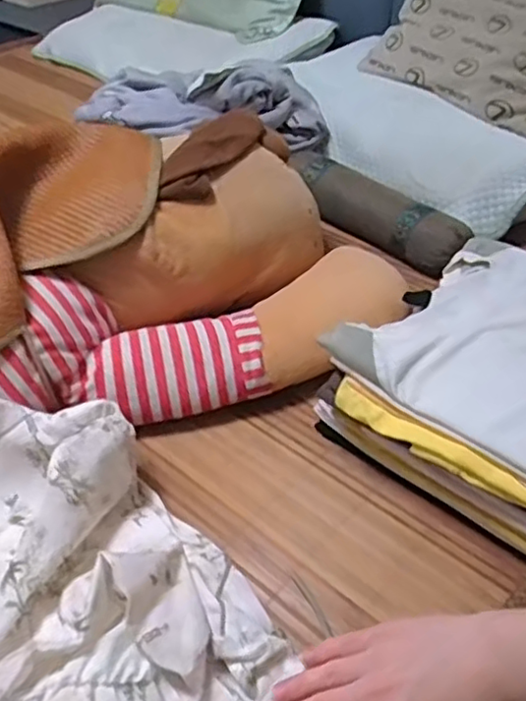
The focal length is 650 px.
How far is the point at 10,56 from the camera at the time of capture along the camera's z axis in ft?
5.850

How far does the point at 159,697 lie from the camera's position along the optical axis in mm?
461

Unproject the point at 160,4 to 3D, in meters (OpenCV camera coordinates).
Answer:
(-0.266, -0.908, 1.719)

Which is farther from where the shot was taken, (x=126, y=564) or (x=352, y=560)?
(x=352, y=560)

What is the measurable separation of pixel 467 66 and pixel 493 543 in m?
0.874

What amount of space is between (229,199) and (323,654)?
1.652 ft

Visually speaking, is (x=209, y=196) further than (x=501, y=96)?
No

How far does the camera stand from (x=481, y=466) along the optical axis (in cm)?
51.7

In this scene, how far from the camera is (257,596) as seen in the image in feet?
1.726

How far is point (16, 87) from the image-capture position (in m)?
1.630

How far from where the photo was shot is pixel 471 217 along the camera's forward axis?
91.6 cm

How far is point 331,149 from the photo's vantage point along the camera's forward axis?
116.0 cm

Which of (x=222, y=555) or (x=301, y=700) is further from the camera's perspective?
(x=222, y=555)

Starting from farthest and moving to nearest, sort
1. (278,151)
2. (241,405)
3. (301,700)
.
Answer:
(278,151)
(241,405)
(301,700)

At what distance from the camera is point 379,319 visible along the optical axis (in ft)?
2.440

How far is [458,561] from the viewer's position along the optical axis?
550 mm

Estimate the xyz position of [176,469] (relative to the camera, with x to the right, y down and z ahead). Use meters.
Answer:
(-0.084, 0.117, 0.655)

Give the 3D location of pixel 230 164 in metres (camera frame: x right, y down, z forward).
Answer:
(-0.038, -0.222, 0.782)

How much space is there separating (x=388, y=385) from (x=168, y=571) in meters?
0.237

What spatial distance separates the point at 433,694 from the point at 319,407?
0.306m

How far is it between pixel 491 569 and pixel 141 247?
1.533 ft

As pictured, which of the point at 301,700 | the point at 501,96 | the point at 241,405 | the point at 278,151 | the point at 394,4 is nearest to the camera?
the point at 301,700

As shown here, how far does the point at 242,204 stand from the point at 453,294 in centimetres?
27.5
